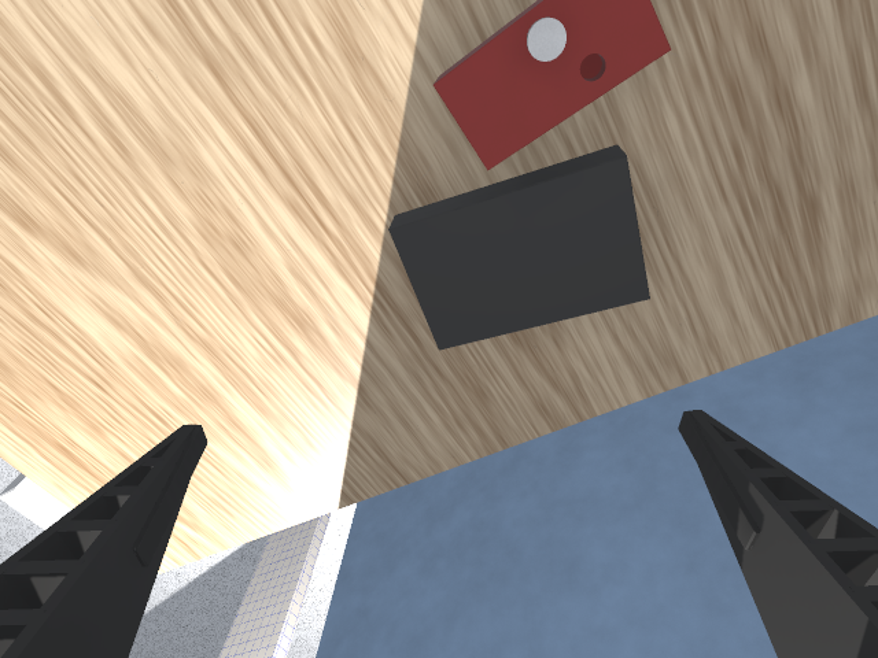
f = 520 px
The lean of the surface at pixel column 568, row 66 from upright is 90 deg.
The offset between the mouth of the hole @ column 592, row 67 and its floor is 1 cm.
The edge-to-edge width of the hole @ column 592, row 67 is 1 cm.
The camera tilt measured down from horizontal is 58 deg.
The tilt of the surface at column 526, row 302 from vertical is 90 deg.
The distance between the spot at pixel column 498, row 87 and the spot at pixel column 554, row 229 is 8 cm.
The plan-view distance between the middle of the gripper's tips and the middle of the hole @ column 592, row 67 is 8 cm.
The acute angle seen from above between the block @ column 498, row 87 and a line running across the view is 35 deg.
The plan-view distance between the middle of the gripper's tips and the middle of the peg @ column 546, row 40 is 7 cm.
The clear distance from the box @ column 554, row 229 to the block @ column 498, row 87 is 2 cm.
